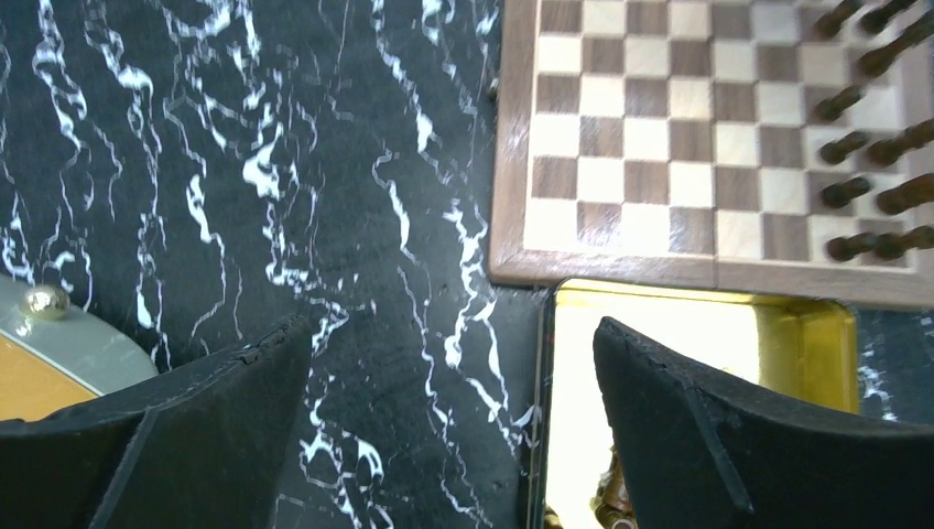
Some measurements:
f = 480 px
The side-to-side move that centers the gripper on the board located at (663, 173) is 13.7 centimeters to the right.
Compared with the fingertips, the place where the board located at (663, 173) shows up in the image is higher.
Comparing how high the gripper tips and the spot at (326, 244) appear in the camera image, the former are lower.
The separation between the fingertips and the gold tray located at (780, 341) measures 26.6 centimeters.
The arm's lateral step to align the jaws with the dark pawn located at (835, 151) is 24.0 centimeters to the right.
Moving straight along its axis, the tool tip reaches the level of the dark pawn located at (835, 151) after 16.5 centimeters.
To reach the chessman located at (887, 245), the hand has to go right.
